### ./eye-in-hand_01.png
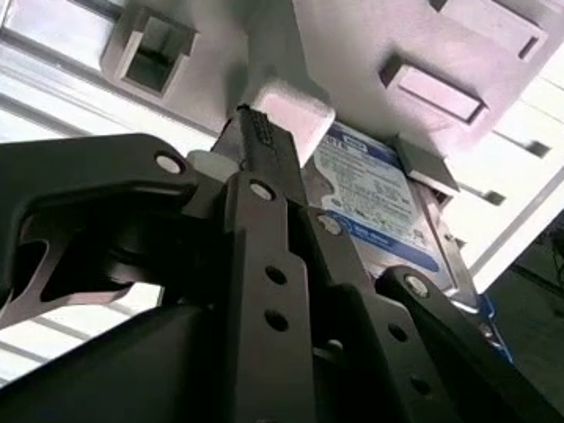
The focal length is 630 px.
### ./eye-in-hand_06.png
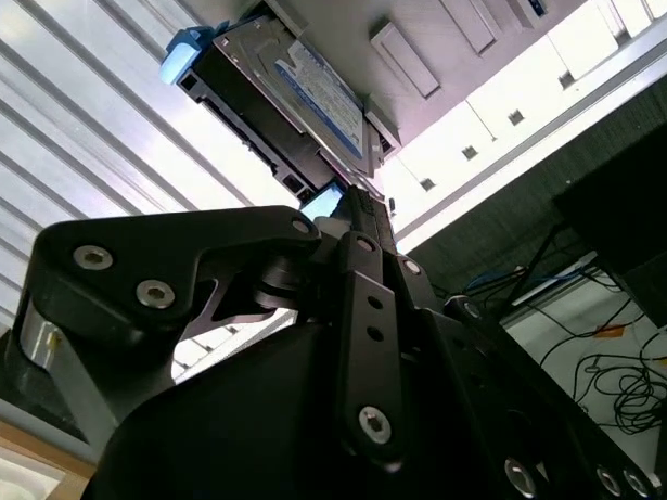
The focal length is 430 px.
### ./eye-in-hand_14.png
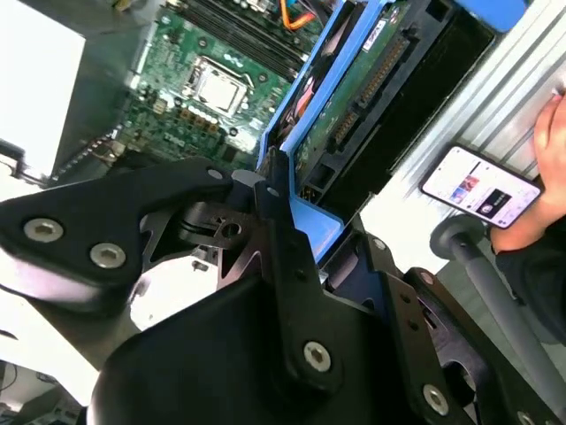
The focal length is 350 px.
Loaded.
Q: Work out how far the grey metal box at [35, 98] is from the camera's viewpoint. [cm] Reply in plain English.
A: The grey metal box at [35, 98] is at a depth of 27.7 cm.
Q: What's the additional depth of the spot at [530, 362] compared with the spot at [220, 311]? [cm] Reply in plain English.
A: The distance from the camera to the spot at [530, 362] exceeds that to the spot at [220, 311] by 34.5 cm.
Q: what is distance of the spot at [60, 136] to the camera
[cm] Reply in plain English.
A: In camera coordinates, the spot at [60, 136] has a depth of 29.5 cm.
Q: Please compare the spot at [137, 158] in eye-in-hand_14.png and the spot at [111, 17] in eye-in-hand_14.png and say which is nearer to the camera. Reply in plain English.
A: Between the spot at [137, 158] in eye-in-hand_14.png and the spot at [111, 17] in eye-in-hand_14.png, the lens is nearest to the spot at [111, 17] in eye-in-hand_14.png.
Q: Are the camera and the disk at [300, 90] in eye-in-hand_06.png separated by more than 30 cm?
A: Nope.
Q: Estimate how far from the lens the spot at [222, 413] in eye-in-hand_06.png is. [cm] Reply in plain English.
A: The camera sees the spot at [222, 413] in eye-in-hand_06.png at a depth of 6.5 cm.
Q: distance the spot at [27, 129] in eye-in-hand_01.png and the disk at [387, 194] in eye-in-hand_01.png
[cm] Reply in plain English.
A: The estimated distance from the disk at [387, 194] in eye-in-hand_01.png to the spot at [27, 129] in eye-in-hand_01.png is 21.5 cm.
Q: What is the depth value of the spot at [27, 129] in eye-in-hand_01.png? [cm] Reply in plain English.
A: Seen from the camera, the spot at [27, 129] in eye-in-hand_01.png lies at a depth of 36.2 cm.
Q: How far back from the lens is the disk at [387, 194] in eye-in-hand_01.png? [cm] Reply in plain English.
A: The distance from the camera to the disk at [387, 194] in eye-in-hand_01.png comes out to 31.3 cm.
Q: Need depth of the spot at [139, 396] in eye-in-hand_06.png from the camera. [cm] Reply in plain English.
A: The range from the camera to the spot at [139, 396] in eye-in-hand_06.png is 7.1 cm.
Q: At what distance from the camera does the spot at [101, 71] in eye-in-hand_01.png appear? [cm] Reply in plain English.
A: The spot at [101, 71] in eye-in-hand_01.png has a depth from the camera of 34.1 cm.
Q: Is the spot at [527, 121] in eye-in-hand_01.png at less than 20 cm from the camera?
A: Nope.
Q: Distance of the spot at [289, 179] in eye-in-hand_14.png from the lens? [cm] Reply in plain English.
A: The camera is separated from the spot at [289, 179] in eye-in-hand_14.png by 14.8 cm.
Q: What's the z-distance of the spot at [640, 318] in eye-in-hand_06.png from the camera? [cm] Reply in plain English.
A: From where the picture was taken, the spot at [640, 318] in eye-in-hand_06.png is about 127.6 cm away.
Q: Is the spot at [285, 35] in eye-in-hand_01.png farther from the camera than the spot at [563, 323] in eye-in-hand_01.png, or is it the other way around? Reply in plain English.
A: Depth comparison of the spot at [285, 35] in eye-in-hand_01.png and the spot at [563, 323] in eye-in-hand_01.png: the farther is the spot at [563, 323] in eye-in-hand_01.png.
